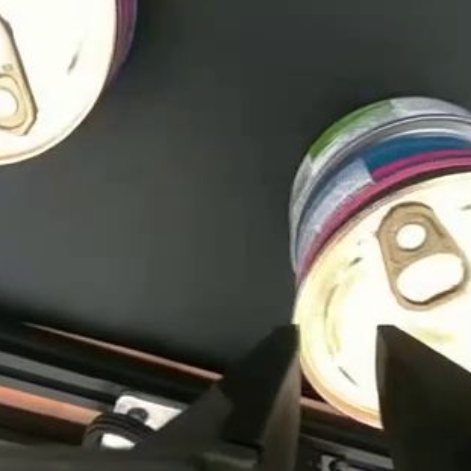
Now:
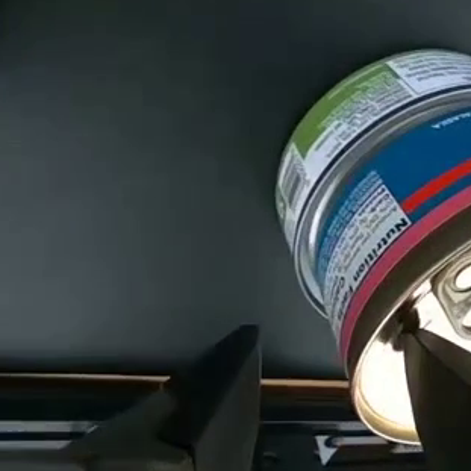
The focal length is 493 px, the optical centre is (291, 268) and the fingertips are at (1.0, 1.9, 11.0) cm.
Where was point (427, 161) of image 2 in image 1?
[397, 150]
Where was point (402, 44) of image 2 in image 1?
[406, 92]
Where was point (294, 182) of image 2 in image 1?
[303, 182]
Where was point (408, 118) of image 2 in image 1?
[393, 131]
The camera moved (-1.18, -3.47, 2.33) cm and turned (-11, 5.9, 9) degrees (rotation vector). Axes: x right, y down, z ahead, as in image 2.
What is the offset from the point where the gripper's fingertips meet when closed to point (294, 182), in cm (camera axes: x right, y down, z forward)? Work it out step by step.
Match in image 1: (303, 182)
Lens distortion: small
Corrected for the turn = (303, 182) rotated by (11, -5.9, -9) degrees = (229, 83)
Disparity in y = 83 - 182 = -99 px
Pixels from centre = 83 - 268 = -185 px
Depth = (focal length * move down - pixels from centre * move ahead) / disparity = (493 * (-3.47) - (-185) * 2.33) / (-99) = (-1710.71 - (-431.05)) / (-99) = -1279.66 / (-99) = 12.9 cm
Right of the camera = (x - centre x) * depth / focal length = (294 - 291) * 12.9 / 493 = 0.1 cm
Down from the camera = (y - centre y) * depth / focal length = (182 - 268) * 12.9 / 493 = -2.3 cm
From the fingertips = (right, down, depth) - fingertips = (0.1, -2.3, 12.9) - (1.0, 1.9, 11.0) = (-0.9, -4.2, 1.9) cm
Between the fingers? no
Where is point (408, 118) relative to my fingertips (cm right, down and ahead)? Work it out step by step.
Match in image 1: (393, 131)
Lens distortion: small
Corrected for the turn = (393, 131) rotated by (11, -5.9, -9) degrees = (315, 13)
Disparity in y = 13 - 118 = -105 px
Pixels from centre = 13 - 268 = -255 px
Depth = (focal length * move down - pixels from centre * move ahead) / disparity = (493 * (-3.47) - (-255) * 2.33) / (-105) = (-1710.71 - (-594.15)) / (-105) = -1116.56 / (-105) = 10.6 cm
Right of the camera = (x - centre x) * depth / focal length = (408 - 291) * 10.6 / 493 = 2.5 cm
Down from the camera = (y - centre y) * depth / focal length = (118 - 268) * 10.6 / 493 = -3.2 cm
From the fingertips = (right, down, depth) - fingertips = (2.5, -3.2, 10.6) - (1.0, 1.9, 11.0) = (1.5, -5.1, -0.4) cm
Between the fingers? no
